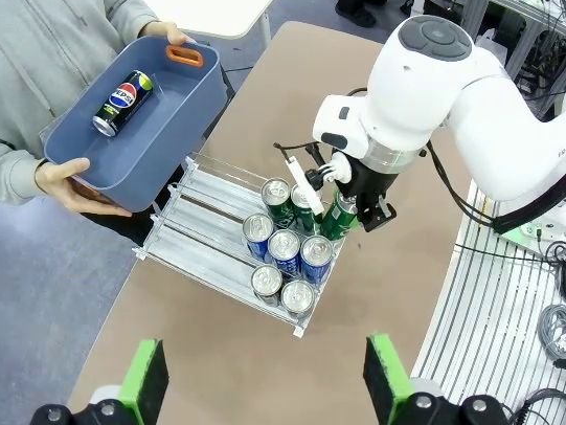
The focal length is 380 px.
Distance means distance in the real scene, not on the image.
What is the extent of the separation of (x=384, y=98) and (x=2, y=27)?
0.567 metres

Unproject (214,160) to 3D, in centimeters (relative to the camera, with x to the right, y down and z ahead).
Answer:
(-15.1, -11.6, 82.6)

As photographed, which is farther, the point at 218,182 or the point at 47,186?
the point at 218,182

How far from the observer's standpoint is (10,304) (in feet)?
5.342

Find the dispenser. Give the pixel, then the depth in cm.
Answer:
[200,227], 76.5 cm

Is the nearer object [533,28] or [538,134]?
[538,134]

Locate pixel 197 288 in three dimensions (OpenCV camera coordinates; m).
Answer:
(-0.169, 0.150, 0.722)

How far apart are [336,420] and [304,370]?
0.113m

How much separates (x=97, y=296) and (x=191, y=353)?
1204 mm

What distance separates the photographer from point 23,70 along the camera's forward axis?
1.554ft

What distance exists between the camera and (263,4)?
1.046m

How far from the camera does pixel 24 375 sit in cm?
147.2

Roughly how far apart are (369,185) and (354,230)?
0.988 ft

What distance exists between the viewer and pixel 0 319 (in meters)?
1.593

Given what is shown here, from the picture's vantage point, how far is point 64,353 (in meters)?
1.522

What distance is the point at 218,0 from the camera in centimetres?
107.6

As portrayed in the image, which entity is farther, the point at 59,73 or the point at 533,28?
the point at 533,28

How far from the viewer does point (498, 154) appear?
331 millimetres
